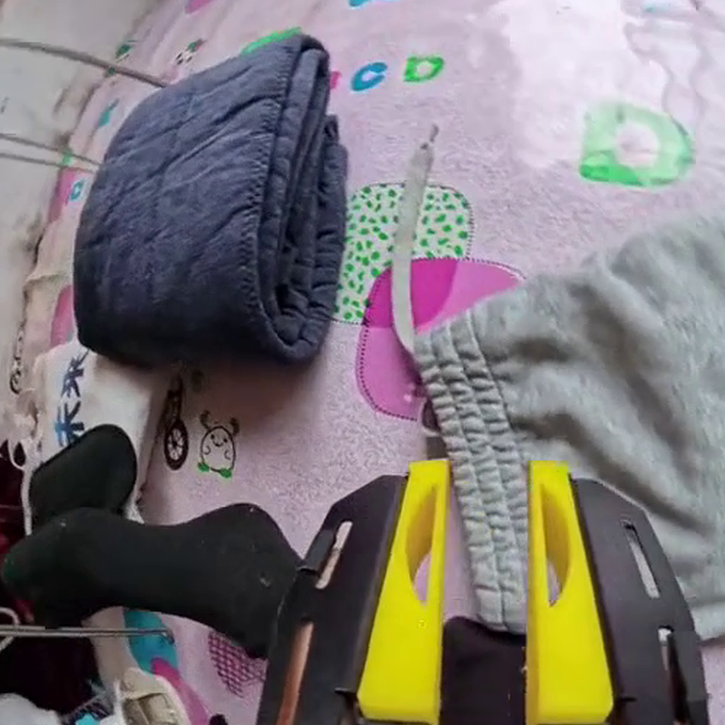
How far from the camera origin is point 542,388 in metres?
0.222

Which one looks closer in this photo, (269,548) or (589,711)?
(589,711)

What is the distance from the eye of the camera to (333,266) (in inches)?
11.40

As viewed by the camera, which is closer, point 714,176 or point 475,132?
point 714,176

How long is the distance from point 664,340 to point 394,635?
0.219m

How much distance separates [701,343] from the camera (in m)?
0.181

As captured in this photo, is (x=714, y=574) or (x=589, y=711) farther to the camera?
(x=714, y=574)

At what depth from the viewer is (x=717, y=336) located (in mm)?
178

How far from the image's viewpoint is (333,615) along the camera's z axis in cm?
7.0

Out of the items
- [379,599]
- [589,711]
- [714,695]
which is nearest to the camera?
[589,711]

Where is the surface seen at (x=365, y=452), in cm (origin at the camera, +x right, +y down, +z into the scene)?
(0.1, 6.4, 29.1)

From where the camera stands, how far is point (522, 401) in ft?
0.745

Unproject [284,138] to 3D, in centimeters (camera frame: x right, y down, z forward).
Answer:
(-5.3, -13.7, 24.0)

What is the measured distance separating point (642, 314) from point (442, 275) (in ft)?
0.444

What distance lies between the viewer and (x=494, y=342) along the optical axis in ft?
0.787

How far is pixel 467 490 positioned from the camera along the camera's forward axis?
0.772ft

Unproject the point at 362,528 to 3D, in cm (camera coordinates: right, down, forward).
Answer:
(-0.1, 3.9, 9.2)

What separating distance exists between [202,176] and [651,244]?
286 millimetres

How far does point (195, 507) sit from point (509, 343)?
1.071 ft

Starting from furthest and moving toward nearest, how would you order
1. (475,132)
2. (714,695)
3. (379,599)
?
(475,132) → (714,695) → (379,599)

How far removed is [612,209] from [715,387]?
5.25 inches

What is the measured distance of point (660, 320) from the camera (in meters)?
0.192

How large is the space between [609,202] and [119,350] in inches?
14.99
